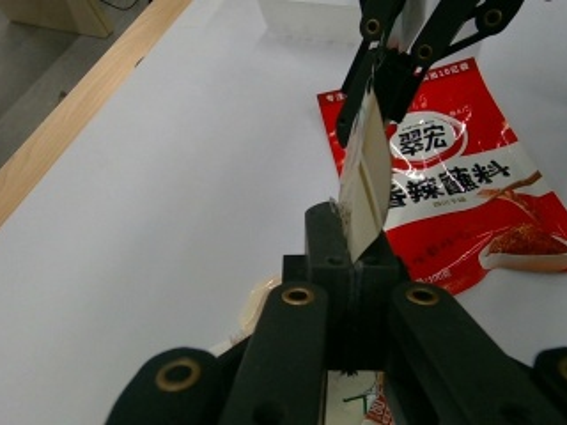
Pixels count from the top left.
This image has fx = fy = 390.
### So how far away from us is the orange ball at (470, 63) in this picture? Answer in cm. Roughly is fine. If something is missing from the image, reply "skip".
skip

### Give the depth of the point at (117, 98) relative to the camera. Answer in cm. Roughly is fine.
Along the camera's viewing axis, the point at (117, 98) is 45 centimeters out.

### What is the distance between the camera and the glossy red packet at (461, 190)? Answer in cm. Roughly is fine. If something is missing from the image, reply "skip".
The estimated depth of the glossy red packet at (461, 190) from the camera is 31 centimeters.

